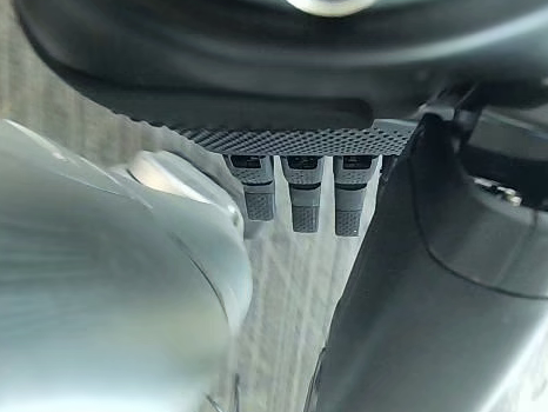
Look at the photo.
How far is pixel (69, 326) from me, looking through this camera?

Close to 9.2 cm.

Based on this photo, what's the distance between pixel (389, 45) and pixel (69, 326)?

My estimate is 9.3 cm.

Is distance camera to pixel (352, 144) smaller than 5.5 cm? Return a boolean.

false

